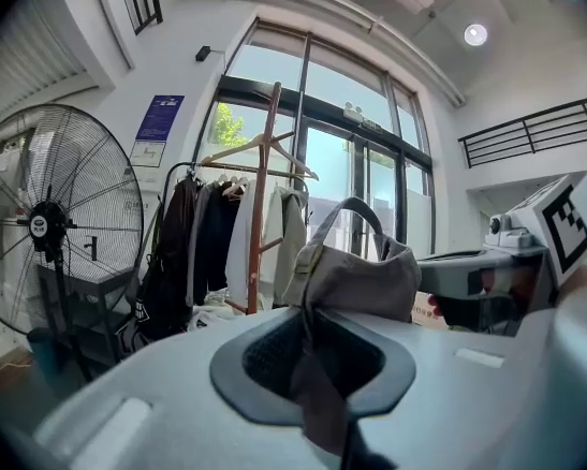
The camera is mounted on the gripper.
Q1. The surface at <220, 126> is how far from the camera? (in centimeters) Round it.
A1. 134 centimeters

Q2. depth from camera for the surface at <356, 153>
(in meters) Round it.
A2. 1.71 meters

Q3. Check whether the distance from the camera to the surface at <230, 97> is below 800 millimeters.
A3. nope

